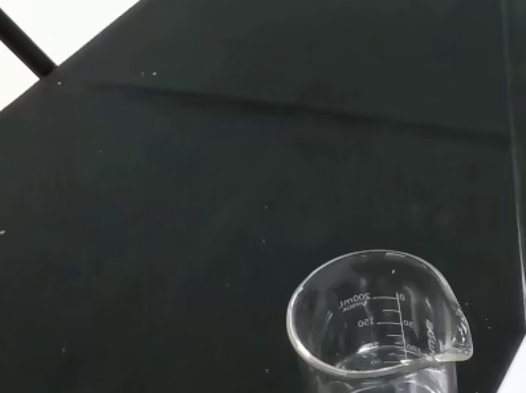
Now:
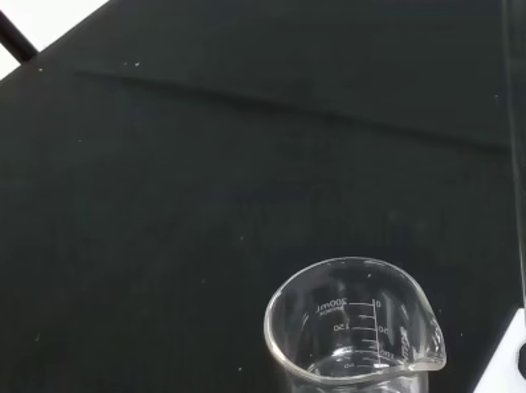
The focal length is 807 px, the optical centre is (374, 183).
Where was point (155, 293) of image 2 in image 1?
[179, 298]
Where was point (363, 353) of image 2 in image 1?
[389, 349]
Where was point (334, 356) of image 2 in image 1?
[360, 353]
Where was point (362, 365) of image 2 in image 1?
[388, 361]
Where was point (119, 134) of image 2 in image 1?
[139, 142]
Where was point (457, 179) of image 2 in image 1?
[479, 172]
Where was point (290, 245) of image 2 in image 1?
[312, 245]
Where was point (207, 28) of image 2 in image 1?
[222, 34]
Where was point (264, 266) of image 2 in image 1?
[287, 267]
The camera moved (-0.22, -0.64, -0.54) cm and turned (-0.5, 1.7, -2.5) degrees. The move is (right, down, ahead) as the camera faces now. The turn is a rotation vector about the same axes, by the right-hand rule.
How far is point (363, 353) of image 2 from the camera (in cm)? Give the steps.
Match in image 1: (389, 349)
Lens distortion: small
With the camera's turn undone = (389, 349) rotated by (0.5, -1.7, 2.5) degrees = (358, 342)
Shift in y = 342 − 353 = -11 px
Pixels from centre = 342 − 183 = 159 px
Depth = (focal length × move down − pixels from centre × move ahead) / shift = (807 × (-0.64) − 159 × (-0.54)) / (-11) = (-516.48 − (-85.86)) / (-11) = -430.62 / (-11) = 39.1 cm
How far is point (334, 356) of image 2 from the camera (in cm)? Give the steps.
Match in image 1: (360, 353)
Lens distortion: small
With the camera's turn undone = (360, 353) rotated by (0.5, -1.7, 2.5) degrees = (329, 345)
Shift in y = 345 − 356 = -11 px
Pixels from centre = 345 − 183 = 162 px
Depth = (focal length × move down − pixels from centre × move ahead) / shift = (807 × (-0.64) − 162 × (-0.54)) / (-11) = (-516.48 − (-87.48)) / (-11) = -429 / (-11) = 39.0 cm
